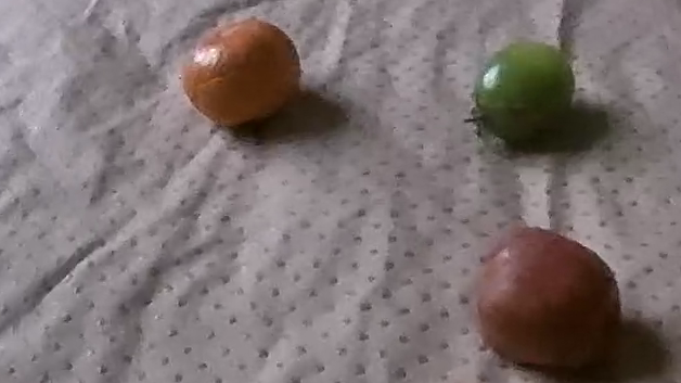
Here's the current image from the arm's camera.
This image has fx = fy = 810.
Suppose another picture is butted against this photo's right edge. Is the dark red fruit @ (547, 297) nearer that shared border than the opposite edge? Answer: yes
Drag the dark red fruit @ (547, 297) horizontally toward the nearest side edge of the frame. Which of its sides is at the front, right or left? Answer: right
